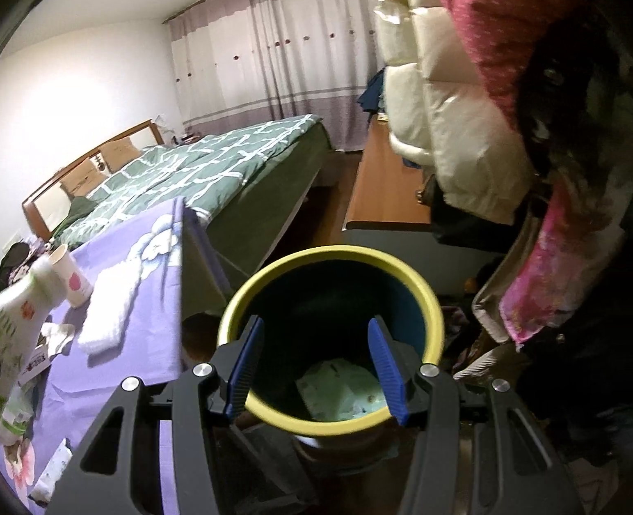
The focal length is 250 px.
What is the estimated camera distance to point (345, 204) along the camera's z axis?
1938 millimetres

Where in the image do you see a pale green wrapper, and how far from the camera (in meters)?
(342, 387), 0.389 meters

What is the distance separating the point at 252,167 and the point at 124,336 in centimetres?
101.3

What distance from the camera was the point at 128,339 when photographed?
19.8 cm

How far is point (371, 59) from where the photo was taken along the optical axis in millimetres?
2054

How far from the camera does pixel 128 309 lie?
0.747 ft

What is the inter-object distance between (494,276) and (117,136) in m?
3.242

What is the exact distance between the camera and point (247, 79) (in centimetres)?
240.8

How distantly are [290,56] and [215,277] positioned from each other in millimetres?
2784

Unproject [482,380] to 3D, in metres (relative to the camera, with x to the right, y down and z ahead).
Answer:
(0.238, 0.175, 0.272)

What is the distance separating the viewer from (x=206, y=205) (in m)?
0.811

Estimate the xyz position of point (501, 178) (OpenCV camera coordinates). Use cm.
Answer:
(16.0, -6.8, 16.7)

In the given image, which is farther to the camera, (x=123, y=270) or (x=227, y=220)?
(x=227, y=220)

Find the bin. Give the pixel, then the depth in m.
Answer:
(332, 258), 0.334 m

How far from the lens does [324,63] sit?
2.159m

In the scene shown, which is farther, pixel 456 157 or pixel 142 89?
pixel 142 89

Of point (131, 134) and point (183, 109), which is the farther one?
point (183, 109)

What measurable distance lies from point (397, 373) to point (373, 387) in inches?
14.27

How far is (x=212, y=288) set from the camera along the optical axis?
0.591 m
